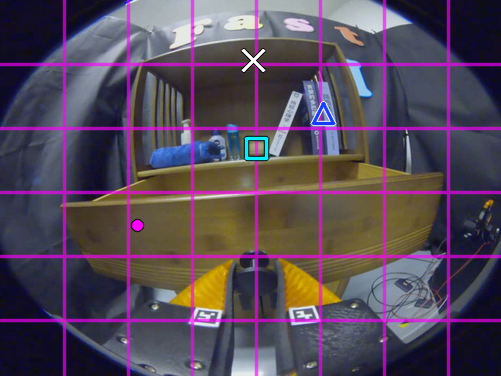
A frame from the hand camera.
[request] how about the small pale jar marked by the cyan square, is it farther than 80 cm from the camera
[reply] No.
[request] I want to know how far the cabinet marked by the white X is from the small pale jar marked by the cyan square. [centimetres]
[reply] It comes to 34.7 cm.
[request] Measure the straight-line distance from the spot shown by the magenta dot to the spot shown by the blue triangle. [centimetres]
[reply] Roughly 49.9 cm in a straight line.
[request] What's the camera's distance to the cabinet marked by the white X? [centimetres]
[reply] The camera is 42.7 cm from the cabinet marked by the white X.
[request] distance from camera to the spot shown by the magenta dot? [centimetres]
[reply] That's 15.1 cm.
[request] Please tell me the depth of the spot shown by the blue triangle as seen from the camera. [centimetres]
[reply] I'd estimate 42.7 cm.
